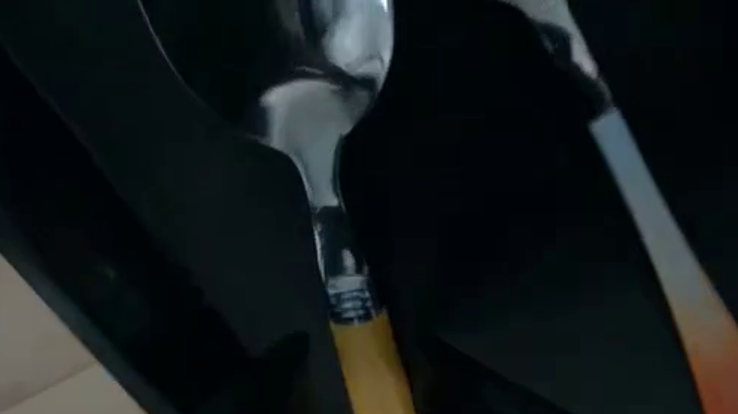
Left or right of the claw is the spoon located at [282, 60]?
Left
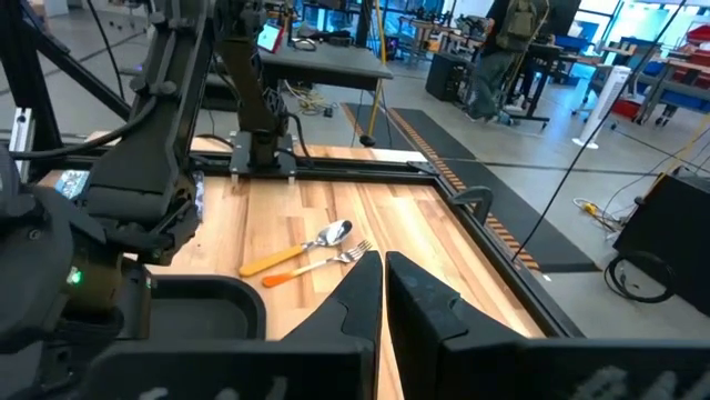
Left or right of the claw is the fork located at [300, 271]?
Left
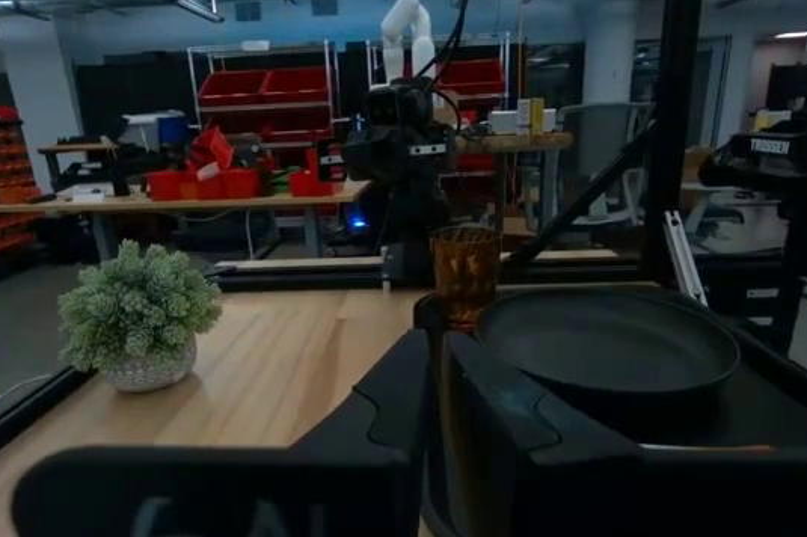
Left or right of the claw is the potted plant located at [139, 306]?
Left
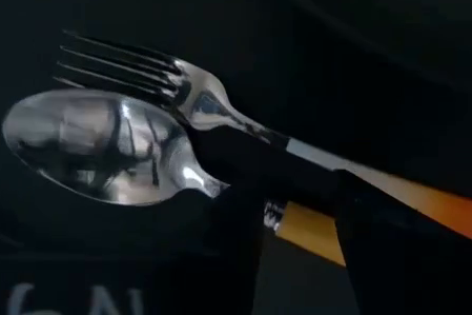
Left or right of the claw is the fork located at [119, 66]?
Left
